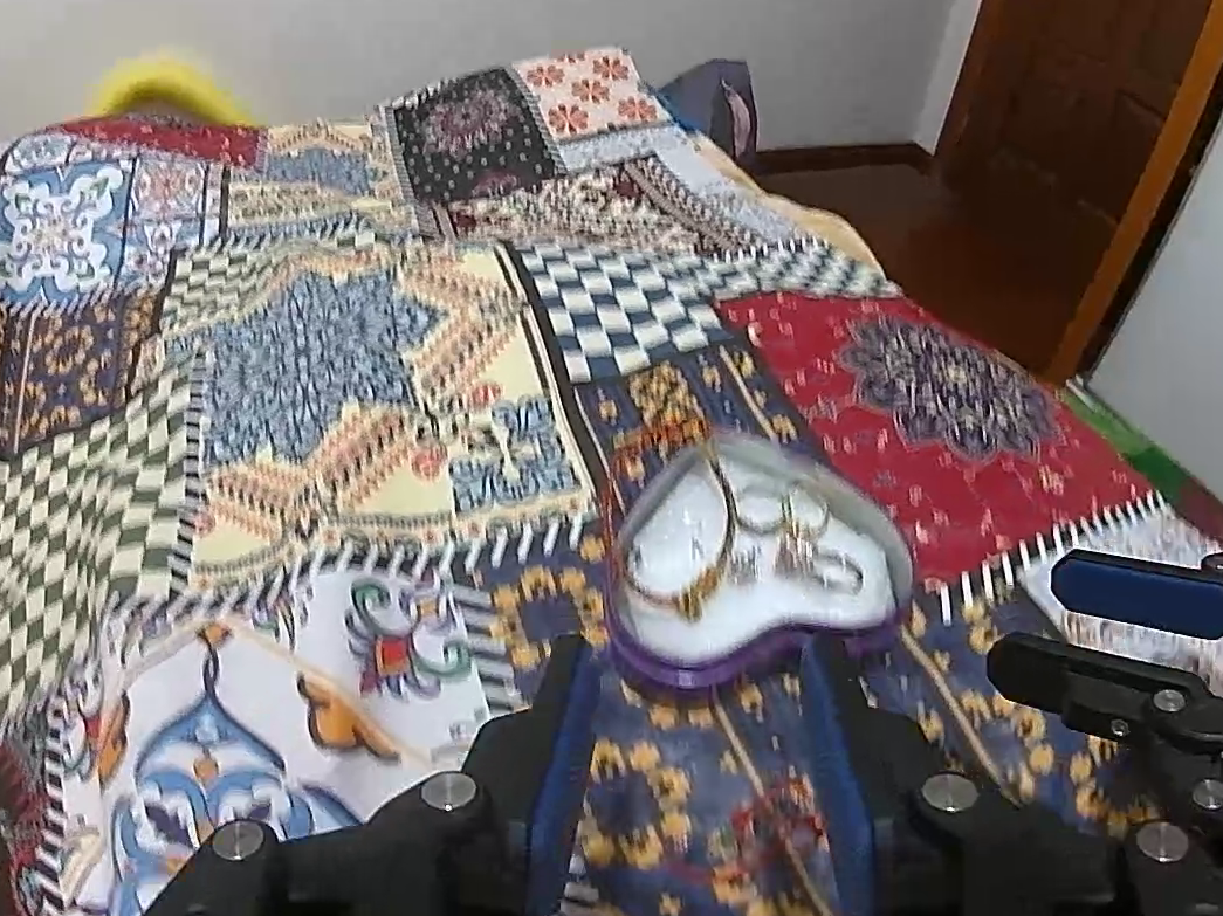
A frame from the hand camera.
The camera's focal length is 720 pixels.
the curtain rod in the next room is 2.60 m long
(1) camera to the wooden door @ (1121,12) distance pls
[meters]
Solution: 1.294
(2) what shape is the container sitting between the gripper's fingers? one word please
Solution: heart
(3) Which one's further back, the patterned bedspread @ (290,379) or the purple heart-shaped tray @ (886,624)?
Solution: patterned bedspread
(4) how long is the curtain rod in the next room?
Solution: 2.60 m
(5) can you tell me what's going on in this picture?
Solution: a gripper with black and blue fingers is reaching toward a small open box of jewelry on a colorful patchwork-print cover, with a brown door in the background.
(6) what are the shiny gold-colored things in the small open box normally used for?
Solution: wearing as jewelry
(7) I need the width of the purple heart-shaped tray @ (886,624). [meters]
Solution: 0.095
